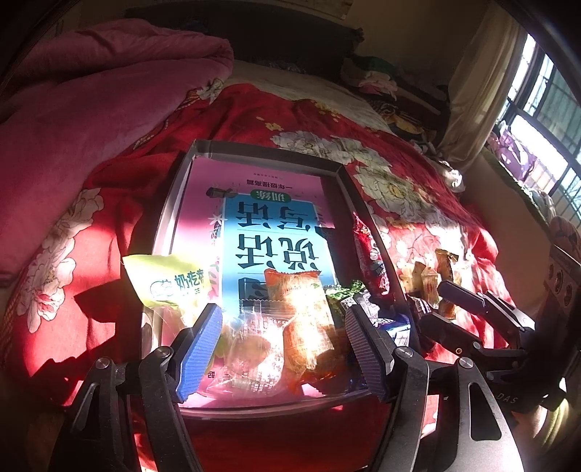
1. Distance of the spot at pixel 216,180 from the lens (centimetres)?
Approximately 25.7 centimetres.
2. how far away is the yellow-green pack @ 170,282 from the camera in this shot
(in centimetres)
Approximately 13.2 centimetres.
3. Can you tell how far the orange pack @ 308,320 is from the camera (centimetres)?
Approximately 16.3 centimetres.
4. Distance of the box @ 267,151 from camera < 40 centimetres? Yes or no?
Yes.
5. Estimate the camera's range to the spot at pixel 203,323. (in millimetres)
Approximately 92 millimetres.
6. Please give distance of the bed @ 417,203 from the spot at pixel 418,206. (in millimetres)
Approximately 8 millimetres.
